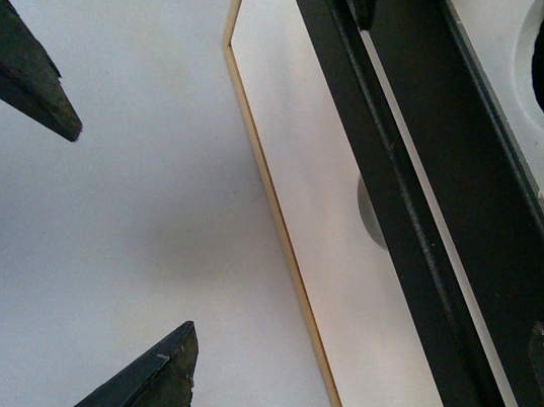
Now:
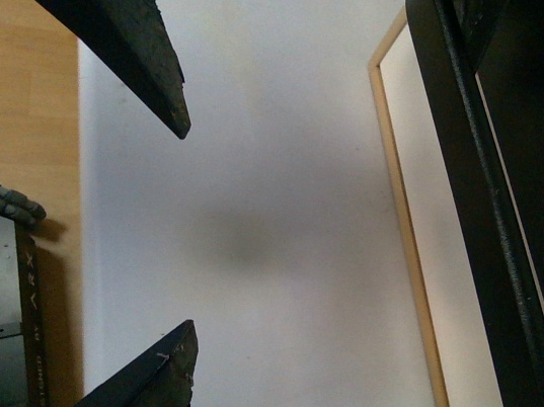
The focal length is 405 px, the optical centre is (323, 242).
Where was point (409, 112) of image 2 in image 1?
[261, 89]
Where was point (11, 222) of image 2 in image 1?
out of view
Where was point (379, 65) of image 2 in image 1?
[230, 43]
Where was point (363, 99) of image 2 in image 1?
[219, 81]
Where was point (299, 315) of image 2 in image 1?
[161, 326]
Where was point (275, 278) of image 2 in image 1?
[128, 289]
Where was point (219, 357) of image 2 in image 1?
[63, 391]
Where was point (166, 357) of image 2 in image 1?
on the gripper
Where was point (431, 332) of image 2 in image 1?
[313, 321]
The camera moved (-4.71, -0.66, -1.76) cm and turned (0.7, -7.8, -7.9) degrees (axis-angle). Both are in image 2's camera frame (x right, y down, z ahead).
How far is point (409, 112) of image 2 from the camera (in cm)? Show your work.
Match in image 1: (261, 89)
Lens distortion: small
Without the rotation = (261, 89) rotated by (-0.7, 7.8, 7.9) degrees = (338, 93)
Disparity in x = 338 − 409 = -71 px
Pixels from centre = 338 − 323 = 15 px
Depth = (focal length × move right − pixels from centre × move ahead) / disparity = (405 × (-4.71) − 15 × (-1.76)) / (-71) = (-1907.55 − (-26.4)) / (-71) = -1881.15 / (-71) = 26.5 cm
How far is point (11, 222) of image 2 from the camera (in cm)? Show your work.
Match in image 1: out of view, so can't triangulate
Depth by eye ≈ 74.7 cm
